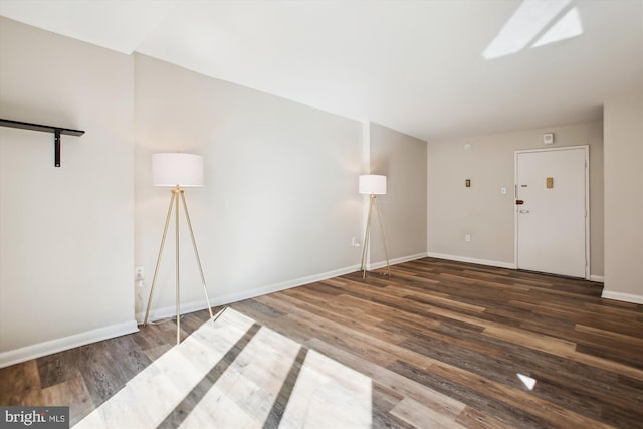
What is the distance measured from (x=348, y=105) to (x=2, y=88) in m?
3.39

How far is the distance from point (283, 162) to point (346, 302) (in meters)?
1.86

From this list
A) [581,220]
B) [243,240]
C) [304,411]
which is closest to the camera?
[304,411]

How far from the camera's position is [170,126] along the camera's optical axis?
304 centimetres

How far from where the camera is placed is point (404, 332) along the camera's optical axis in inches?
108

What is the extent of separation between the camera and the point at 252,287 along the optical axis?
3.72 metres

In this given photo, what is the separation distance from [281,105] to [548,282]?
4.46 meters

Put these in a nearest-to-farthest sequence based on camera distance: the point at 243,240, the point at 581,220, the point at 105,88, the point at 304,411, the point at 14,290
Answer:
the point at 304,411, the point at 14,290, the point at 105,88, the point at 243,240, the point at 581,220

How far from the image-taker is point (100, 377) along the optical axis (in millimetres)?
1994

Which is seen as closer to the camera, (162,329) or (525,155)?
(162,329)

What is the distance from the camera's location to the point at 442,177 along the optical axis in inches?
253

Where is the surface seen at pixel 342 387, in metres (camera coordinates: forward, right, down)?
(1.89, 0.12, 1.02)

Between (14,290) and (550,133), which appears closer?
(14,290)

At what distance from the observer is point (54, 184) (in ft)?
7.78

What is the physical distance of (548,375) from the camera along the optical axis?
205 cm

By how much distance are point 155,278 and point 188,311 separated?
517 millimetres

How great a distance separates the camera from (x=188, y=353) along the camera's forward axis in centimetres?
231

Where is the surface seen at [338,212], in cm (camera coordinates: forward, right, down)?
(478, 25, -3)

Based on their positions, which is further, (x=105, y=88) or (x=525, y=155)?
(x=525, y=155)

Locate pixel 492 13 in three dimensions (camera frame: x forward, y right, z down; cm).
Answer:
(216, 116, -136)

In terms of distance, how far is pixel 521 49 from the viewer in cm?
265

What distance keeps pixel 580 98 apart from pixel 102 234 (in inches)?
207

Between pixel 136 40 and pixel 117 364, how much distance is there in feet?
7.80
